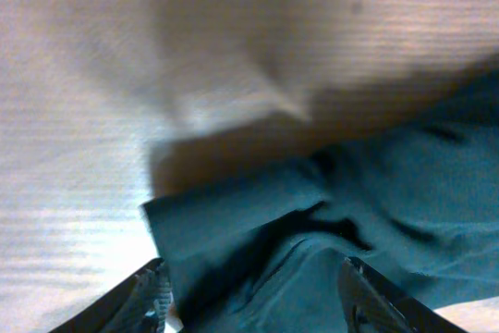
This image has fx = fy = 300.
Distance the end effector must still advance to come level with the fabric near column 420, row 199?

3.7 centimeters

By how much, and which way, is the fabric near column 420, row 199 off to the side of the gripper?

Right by 7.1 centimeters

